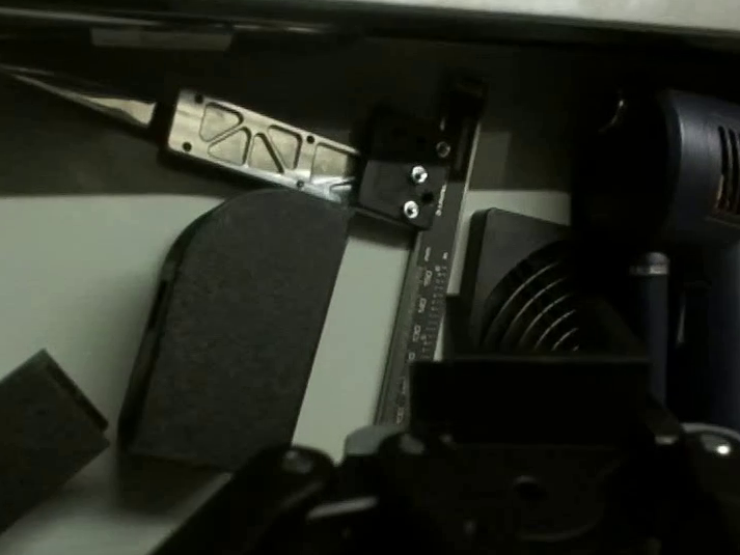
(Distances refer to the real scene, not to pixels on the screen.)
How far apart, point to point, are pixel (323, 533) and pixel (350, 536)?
approx 0.5 centimetres
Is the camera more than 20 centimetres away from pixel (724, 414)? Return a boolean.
True
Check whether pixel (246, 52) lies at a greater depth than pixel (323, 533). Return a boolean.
True
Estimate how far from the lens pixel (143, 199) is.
Depth: 24.9 centimetres.
